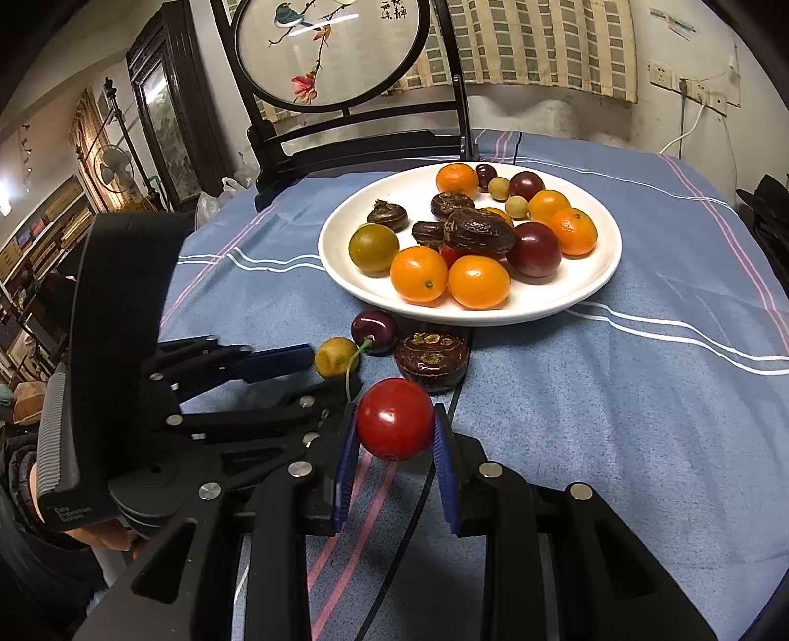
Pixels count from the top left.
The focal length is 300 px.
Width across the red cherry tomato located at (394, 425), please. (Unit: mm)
It measures about 30 millimeters.
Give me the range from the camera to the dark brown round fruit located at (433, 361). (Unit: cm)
About 15.6 centimeters.
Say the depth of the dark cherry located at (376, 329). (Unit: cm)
Roughly 18.1 centimeters.
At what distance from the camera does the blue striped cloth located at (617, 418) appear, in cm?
It's about 12.9 centimeters away.
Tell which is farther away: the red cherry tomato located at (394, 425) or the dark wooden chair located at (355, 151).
It's the dark wooden chair.
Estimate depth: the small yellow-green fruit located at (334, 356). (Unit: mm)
Looks like 177 millimeters.
